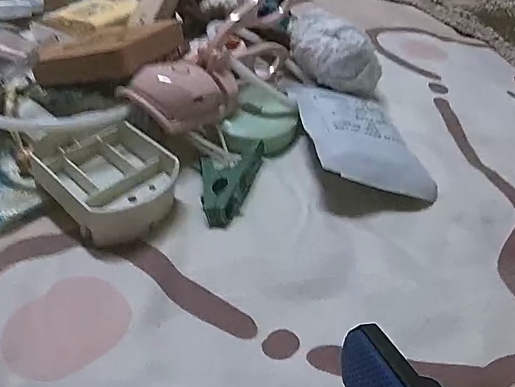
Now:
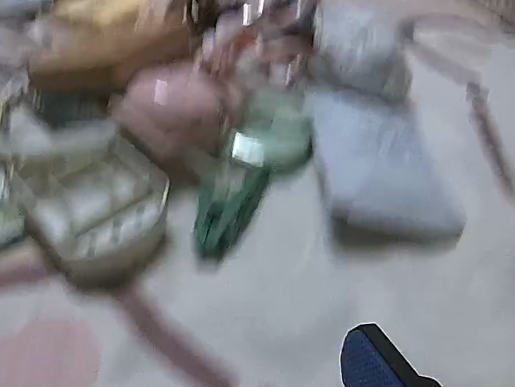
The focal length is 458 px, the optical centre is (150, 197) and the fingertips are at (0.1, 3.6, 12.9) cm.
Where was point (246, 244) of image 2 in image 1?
[249, 209]
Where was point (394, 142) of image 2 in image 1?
[370, 126]
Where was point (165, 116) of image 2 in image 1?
[170, 102]
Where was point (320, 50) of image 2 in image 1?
[295, 53]
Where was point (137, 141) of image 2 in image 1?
[142, 126]
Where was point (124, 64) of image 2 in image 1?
[129, 58]
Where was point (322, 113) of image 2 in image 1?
[305, 102]
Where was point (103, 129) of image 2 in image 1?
[111, 116]
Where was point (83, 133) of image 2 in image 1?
[92, 119]
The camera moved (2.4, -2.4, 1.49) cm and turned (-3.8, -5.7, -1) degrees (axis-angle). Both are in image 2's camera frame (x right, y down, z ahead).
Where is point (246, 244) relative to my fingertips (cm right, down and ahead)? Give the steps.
Match in image 1: (249, 209)
Lens distortion: small
Without the rotation = (249, 209) rotated by (3.8, 5.7, 1) degrees = (298, 181)
Disparity in y = 181 - 244 = -63 px
Pixels from centre = 181 - 197 = -16 px
Depth = (focal length * move down - pixels from centre * move ahead) / disparity = (458 * (-2.4) - (-16) * 1.49) / (-63) = (-1099.2 - (-23.84)) / (-63) = -1075.36 / (-63) = 17.1 cm
Right of the camera = (x - centre x) * depth / focal length = (246 - 150) * 17.1 / 458 = 3.6 cm
Down from the camera = (y - centre y) * depth / focal length = (244 - 197) * 17.1 / 458 = 1.8 cm
From the fingertips = (right, down, depth) - fingertips = (3.6, 1.8, 17.1) - (0.1, 3.6, 12.9) = (3.5, -1.8, 4.2) cm
Would closing now pinch that exact spot? no
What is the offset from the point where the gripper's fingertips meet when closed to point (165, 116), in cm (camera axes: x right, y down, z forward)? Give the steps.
Match in image 1: (170, 102)
Lens distortion: small
Without the rotation = (170, 102) rotated by (3.8, 5.7, 1) degrees = (219, 70)
Disparity in x = 219 - 165 = 54 px
Pixels from centre = 219 - 150 = 69 px
Depth = (focal length * move right - pixels from centre * move ahead) / disparity = (458 * 2.4 - 69 * 1.49) / 54 = (1099.2 - 102.81) / 54 = 996.39 / 54 = 18.5 cm
Right of the camera = (x - centre x) * depth / focal length = (165 - 150) * 18.5 / 458 = 0.6 cm
Down from the camera = (y - centre y) * depth / focal length = (116 - 197) * 18.5 / 458 = -3.3 cm
From the fingertips = (right, down, depth) - fingertips = (0.6, -3.3, 18.5) - (0.1, 3.6, 12.9) = (0.5, -6.9, 5.6) cm
Would closing now pinch that exact spot? no
